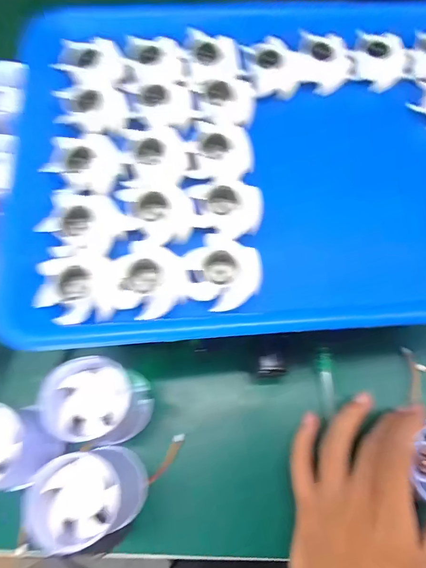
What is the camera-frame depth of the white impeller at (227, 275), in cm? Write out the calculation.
Edges: (185, 269), (262, 269)
True size across the view ~ 4.7 cm
Size in pixels = 262 - 185 = 77 px
Focal length ~ 360 px
Distance = focal length * true size / size in pixels = 360 * 4.7 / 77 = 22.0 cm
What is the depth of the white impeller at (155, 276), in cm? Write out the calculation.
Edges: (146, 242), (146, 320)
True size across the view ~ 4.7 cm
Size in pixels = 320 - 242 = 78 px
Distance = focal length * true size / size in pixels = 360 * 4.7 / 78 = 21.7 cm
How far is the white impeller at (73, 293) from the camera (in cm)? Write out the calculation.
Edges: (33, 299), (113, 299)
True size across the view ~ 4.7 cm
Size in pixels = 113 - 33 = 80 px
Distance = focal length * true size / size in pixels = 360 * 4.7 / 80 = 21.1 cm
